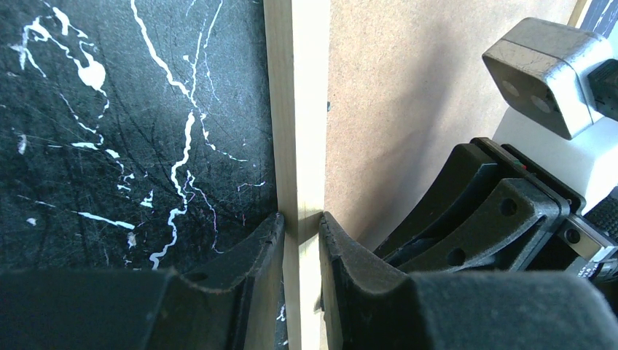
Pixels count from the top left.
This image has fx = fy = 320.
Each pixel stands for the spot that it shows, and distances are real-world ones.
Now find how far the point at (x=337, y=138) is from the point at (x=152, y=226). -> 86 millimeters
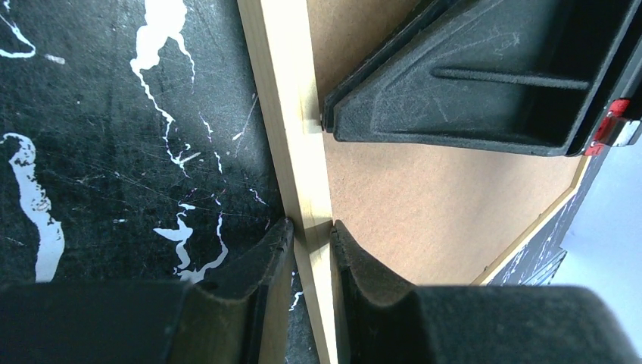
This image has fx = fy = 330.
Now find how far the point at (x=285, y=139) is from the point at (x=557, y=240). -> 682 millimeters
